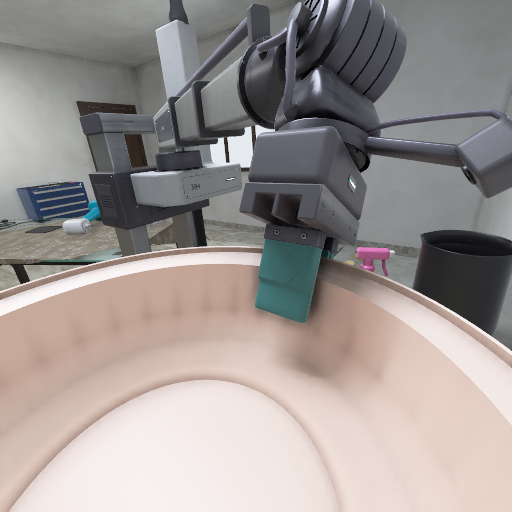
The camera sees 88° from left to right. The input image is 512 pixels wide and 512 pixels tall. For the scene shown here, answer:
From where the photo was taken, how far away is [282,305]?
7.01 inches

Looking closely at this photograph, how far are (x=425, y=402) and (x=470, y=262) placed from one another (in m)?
0.455

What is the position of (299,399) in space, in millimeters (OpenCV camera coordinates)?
(28, 94, 174)

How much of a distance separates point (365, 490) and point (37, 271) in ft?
14.209

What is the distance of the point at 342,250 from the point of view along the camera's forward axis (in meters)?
1.253

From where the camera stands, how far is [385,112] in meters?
2.758

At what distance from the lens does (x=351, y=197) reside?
0.186m

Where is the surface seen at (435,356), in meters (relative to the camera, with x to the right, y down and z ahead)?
(0.079, 0.044, 0.116)

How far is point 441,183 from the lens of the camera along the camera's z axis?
269.3 cm

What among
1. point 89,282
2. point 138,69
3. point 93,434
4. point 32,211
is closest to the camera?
point 93,434

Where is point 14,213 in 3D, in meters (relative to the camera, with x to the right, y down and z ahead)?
(-3.372, -0.593, 3.708)

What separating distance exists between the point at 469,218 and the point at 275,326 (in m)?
3.273

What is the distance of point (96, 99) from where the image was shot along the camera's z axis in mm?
4276

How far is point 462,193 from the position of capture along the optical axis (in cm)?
262.3

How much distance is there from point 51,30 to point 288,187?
4636 millimetres

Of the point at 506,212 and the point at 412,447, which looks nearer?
the point at 412,447

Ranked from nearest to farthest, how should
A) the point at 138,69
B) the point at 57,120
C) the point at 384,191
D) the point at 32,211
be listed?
1. the point at 384,191
2. the point at 32,211
3. the point at 57,120
4. the point at 138,69

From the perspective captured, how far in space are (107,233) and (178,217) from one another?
126.0 cm

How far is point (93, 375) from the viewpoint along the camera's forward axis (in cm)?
19.4

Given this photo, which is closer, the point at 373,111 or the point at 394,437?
the point at 394,437

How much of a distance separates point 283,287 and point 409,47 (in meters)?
3.335

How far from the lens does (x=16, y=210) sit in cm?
371.9
